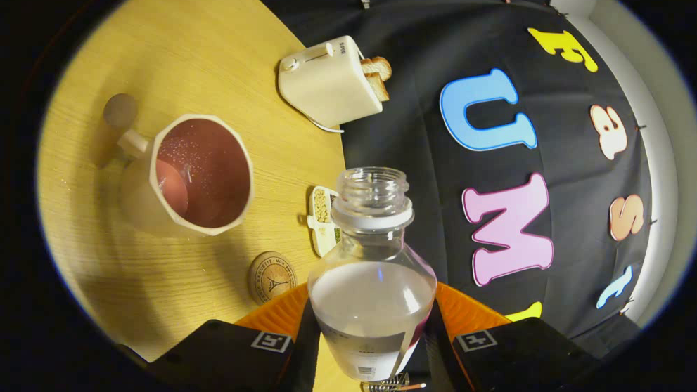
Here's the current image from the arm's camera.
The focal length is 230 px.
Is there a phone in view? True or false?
False
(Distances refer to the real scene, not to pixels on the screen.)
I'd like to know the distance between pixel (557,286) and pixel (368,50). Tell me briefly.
About 119.9 centimeters.
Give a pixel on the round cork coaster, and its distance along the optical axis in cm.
(272,277), 26.1 centimeters
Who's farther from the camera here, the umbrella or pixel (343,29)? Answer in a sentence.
I can't spot any umbrella.
